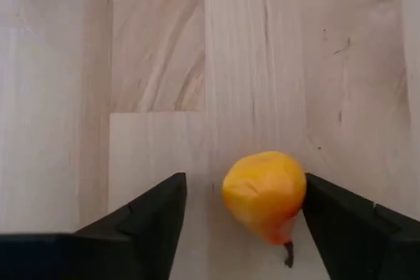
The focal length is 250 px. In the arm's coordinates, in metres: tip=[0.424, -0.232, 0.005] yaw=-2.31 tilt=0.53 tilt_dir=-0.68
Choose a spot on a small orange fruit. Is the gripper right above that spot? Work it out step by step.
Small orange fruit: at (265, 195)
Spot straight below the gripper: (244, 186)
Error right in the image ~ 0.006 m
Error up in the image ~ -0.003 m
Image right, in the arm's axes = (cos(yaw), sin(yaw)) = (cos(-2.31), sin(-2.31)) = (-0.674, -0.739)
Image up, in the arm's axes = (-sin(yaw), cos(yaw)) = (0.739, -0.674)
Move = error right * image right + error up * image up = 0.006 * (-0.674, -0.739) + (-0.003) * (0.739, -0.674) = (-0.006, -0.002) m
Goal = tip + move = (0.424, -0.232) + (-0.006, -0.002) = (0.418, -0.234) m
Length of the move = sqrt((-0.006)**2 + (-0.002)**2) = 0.006 m
Lined up (within 0.02 m)? 0.006 < 0.02, so yes
